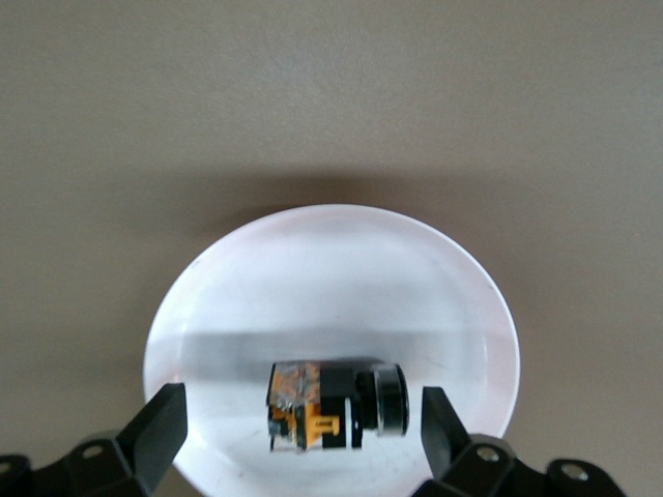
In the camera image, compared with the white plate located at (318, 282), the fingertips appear lower.
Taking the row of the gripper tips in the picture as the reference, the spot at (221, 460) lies below it.
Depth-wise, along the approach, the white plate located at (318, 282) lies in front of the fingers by 4cm.
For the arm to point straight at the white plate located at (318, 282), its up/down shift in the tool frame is 4cm up.
